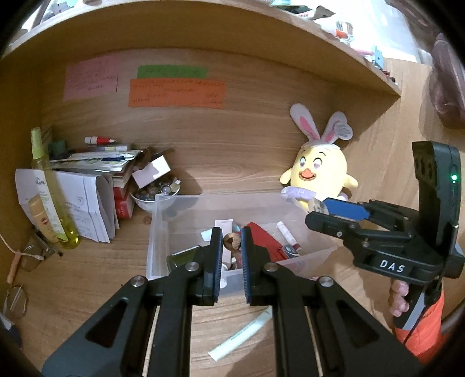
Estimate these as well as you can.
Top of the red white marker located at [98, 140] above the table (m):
0.15
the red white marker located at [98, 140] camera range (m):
0.29
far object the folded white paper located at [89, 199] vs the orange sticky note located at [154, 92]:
orange sticky note
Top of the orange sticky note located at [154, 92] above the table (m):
0.26
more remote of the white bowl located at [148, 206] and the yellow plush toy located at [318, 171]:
yellow plush toy
